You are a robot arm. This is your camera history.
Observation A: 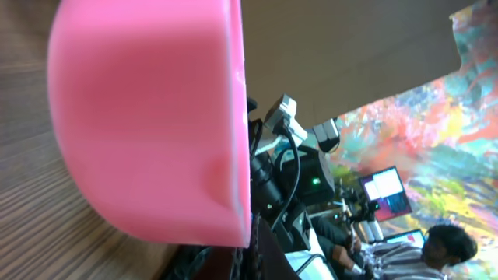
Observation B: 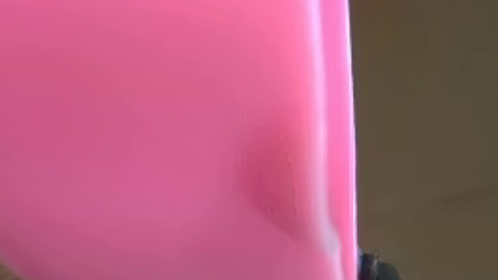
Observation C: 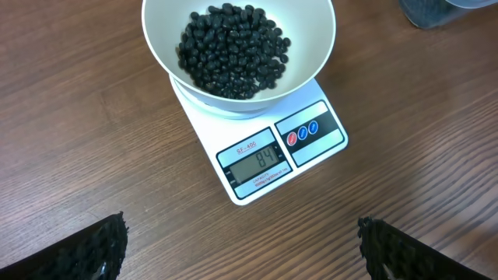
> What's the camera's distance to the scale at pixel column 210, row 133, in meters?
0.271 m.
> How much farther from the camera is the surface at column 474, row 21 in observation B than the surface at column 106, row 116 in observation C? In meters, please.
0.442 m.
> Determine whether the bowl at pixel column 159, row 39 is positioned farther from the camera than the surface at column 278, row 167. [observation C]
No.
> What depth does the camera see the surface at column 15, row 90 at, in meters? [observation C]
0.285 m.
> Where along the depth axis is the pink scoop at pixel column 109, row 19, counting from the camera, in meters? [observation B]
0.058 m.
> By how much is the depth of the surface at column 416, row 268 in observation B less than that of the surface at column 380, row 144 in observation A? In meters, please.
1.552 m.
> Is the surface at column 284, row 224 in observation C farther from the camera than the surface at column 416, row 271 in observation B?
No.
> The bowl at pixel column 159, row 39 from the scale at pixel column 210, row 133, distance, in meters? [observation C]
0.103 m.
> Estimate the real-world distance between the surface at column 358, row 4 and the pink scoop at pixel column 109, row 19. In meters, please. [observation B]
0.735 m.
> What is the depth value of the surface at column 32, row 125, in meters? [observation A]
0.312 m.
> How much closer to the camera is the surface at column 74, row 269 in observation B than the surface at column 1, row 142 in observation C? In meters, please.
0.199 m.
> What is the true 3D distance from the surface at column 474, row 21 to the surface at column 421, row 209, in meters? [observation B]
0.249 m.
